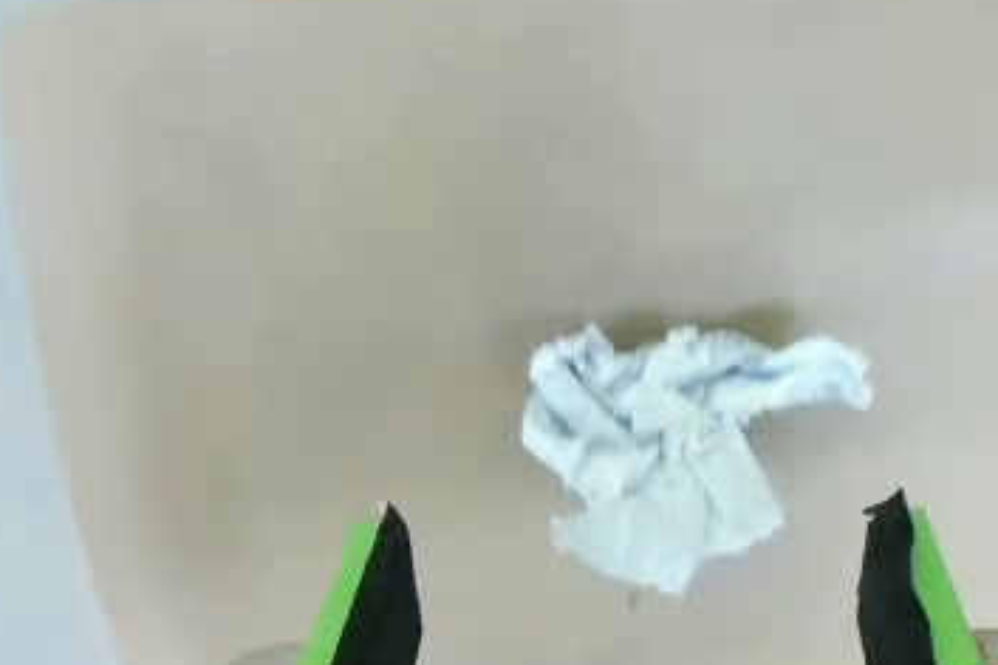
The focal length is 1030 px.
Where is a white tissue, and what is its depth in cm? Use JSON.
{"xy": [640, 428], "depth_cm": 19.9}
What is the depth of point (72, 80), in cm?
20.1
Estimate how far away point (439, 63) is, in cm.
20.1
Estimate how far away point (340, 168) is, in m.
0.206
